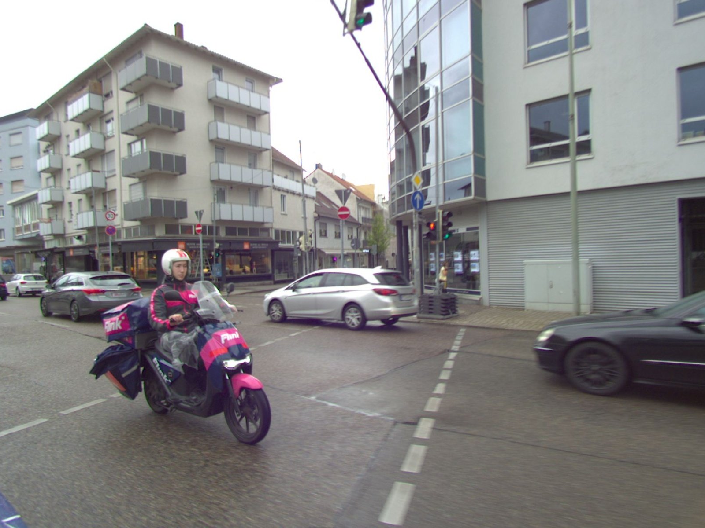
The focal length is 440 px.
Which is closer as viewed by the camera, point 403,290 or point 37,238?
point 403,290

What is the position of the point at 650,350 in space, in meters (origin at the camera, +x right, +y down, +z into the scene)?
(3.20, 0.91, 4.98)

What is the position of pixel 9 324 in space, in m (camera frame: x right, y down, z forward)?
(-10.68, 1.83, 13.03)

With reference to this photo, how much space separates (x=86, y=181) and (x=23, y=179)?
2729cm

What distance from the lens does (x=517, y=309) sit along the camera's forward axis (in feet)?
46.6

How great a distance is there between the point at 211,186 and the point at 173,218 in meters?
4.56

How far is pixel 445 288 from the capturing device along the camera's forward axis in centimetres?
1325

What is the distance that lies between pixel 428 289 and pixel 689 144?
755 cm

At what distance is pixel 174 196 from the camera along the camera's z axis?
92.9 ft

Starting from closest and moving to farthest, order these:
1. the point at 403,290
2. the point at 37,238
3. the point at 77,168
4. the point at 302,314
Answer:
the point at 403,290 < the point at 302,314 < the point at 77,168 < the point at 37,238

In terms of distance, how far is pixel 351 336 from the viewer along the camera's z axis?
1001cm

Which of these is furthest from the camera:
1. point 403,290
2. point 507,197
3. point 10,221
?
point 10,221

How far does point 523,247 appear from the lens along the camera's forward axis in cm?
1414

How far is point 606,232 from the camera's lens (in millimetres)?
12811

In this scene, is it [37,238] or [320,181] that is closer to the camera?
[37,238]

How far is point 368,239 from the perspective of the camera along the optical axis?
5381 cm

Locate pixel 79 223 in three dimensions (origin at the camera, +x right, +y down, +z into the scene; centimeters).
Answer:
(-2085, -303, 3231)

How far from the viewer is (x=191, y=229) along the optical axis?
29.8 m

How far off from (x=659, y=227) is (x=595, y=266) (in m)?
1.75

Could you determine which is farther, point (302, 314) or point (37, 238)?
point (37, 238)

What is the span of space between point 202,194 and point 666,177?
26066mm

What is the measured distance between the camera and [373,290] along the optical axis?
10277 mm

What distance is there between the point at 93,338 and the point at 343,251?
40.1 metres
